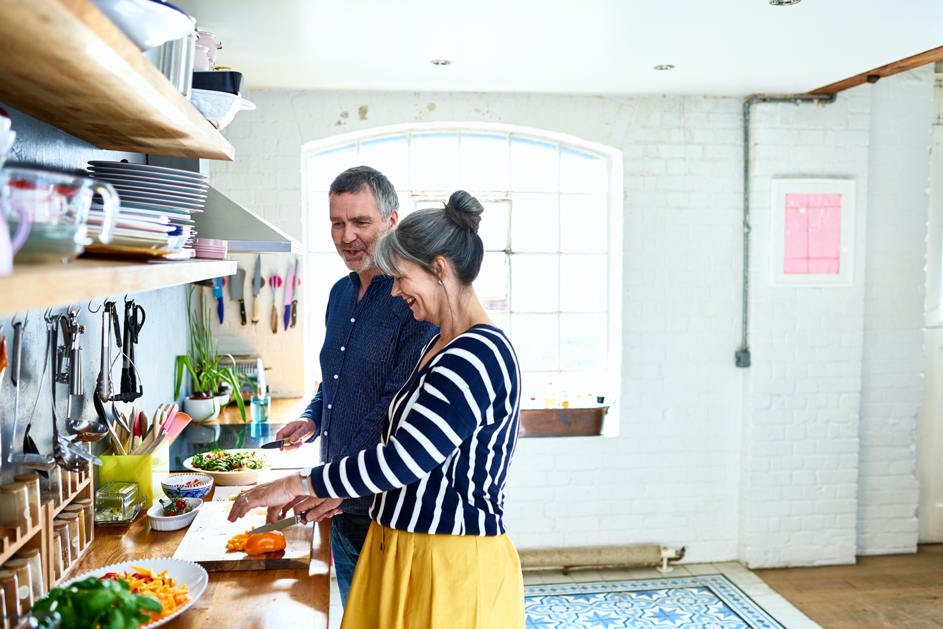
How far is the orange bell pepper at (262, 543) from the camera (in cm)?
190.6
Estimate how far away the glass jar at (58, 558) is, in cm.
163.0
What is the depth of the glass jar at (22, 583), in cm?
140.4
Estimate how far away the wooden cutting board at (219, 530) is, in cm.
194.0
